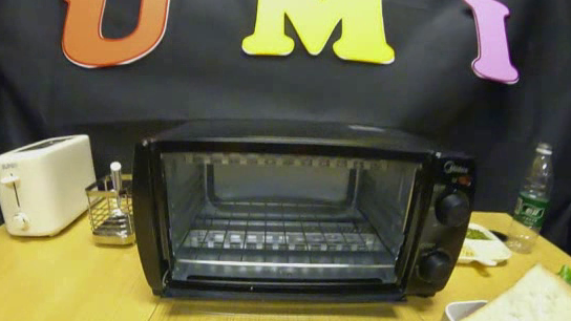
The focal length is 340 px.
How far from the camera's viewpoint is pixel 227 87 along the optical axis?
0.697 metres

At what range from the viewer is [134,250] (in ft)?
1.403

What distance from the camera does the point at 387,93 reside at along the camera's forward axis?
72.3 cm

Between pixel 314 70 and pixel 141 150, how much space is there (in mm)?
516

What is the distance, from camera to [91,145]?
0.681 metres

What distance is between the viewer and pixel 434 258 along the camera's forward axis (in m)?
0.307

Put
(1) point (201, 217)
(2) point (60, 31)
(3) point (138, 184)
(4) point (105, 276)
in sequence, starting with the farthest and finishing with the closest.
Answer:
(2) point (60, 31) → (1) point (201, 217) → (4) point (105, 276) → (3) point (138, 184)

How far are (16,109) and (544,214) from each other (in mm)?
1172

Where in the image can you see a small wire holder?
(112, 210)

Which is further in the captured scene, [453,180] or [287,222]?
[287,222]

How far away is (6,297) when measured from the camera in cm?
26.7

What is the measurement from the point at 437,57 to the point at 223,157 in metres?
0.647

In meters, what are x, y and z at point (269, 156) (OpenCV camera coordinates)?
(-0.014, -0.004, 0.289)

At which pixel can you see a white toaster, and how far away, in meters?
[42, 182], 0.418 meters

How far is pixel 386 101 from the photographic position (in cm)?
72.4

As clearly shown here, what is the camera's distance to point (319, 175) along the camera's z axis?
1.721 feet

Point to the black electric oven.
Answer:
(294,208)

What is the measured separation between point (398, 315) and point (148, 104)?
65.3cm

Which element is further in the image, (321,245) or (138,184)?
(321,245)

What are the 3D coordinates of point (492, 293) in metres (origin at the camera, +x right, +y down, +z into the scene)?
(0.275, 0.178, 0.343)
